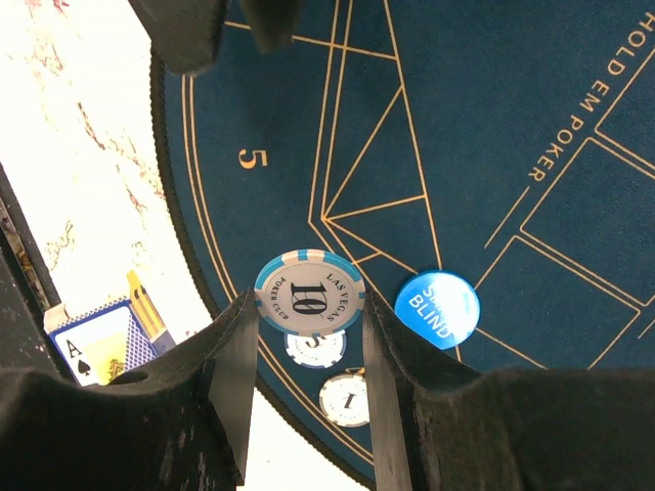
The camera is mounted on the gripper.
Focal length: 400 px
Checking: how far is the blue-and-white chip at pixel (309,289) from my camera right now? approximately 0.139 metres
Q: distance between the blue-and-white chip at pixel (309,289) and the point at (74,57)? approximately 0.211 metres
What's the depth of the blue disc at pixel (437,308) in this frame? approximately 0.238 metres
Guess how far the mat at pixel (491,153) is from the lens. approximately 0.218 metres
How far into the scene is the point at (74,57), counting from the camera? approximately 0.231 metres
Which sits closer to the camera, the point at (321,28) or the point at (89,305), in this frame? the point at (321,28)
